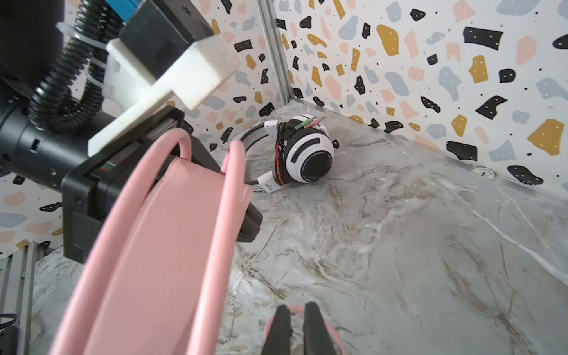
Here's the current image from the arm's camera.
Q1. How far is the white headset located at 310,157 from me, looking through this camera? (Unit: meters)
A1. 0.464 m.

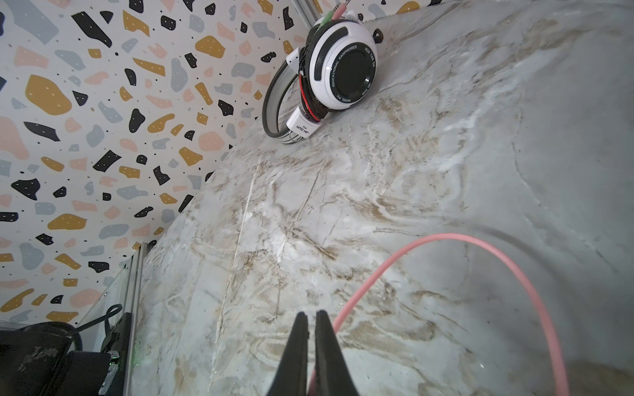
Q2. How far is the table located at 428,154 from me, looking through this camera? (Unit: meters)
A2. 0.222 m.

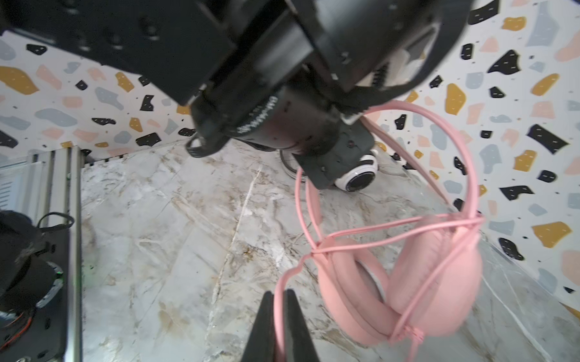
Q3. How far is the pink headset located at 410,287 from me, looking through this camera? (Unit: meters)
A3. 0.206 m.

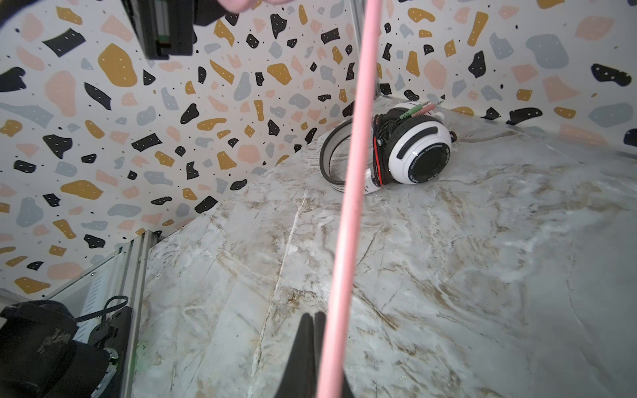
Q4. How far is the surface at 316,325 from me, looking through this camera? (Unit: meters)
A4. 0.084 m.

